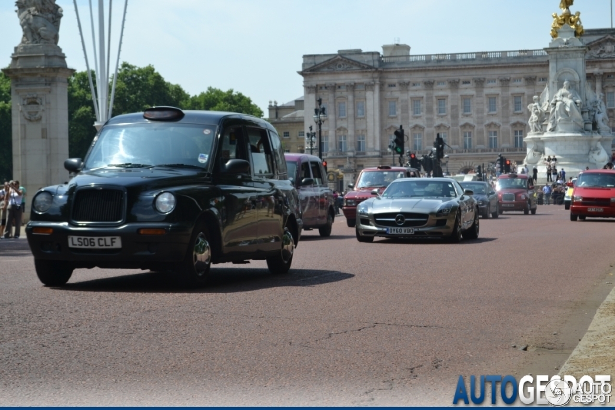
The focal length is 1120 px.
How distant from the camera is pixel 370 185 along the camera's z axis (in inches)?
1208

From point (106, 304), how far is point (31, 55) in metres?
27.1

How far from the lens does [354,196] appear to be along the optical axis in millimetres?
30375

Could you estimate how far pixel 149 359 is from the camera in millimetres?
7250

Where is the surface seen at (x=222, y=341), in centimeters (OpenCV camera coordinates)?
(-61, 98, 802)

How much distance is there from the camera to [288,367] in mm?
7035

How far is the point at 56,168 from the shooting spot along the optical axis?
119 feet

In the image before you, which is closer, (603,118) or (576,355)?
(576,355)

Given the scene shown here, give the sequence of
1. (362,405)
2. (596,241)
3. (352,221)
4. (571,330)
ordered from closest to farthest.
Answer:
(362,405), (571,330), (596,241), (352,221)

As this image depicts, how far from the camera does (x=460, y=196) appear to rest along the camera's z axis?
22.8m

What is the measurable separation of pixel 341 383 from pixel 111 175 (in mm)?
5666

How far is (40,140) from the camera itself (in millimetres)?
36156

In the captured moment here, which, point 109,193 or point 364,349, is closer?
point 364,349

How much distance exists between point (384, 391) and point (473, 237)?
692 inches

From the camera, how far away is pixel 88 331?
8414 mm

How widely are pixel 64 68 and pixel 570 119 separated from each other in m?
43.5

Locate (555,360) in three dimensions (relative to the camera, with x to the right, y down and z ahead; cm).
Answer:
(167, 105, 754)

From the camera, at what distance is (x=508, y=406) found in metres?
5.71

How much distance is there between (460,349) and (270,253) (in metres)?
5.53

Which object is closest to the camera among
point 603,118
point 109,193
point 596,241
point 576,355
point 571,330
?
point 576,355

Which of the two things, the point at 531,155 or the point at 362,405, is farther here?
the point at 531,155

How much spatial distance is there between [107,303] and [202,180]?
6.95 ft

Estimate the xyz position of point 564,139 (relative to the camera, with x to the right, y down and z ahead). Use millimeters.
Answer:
(16579, -4210, 72250)
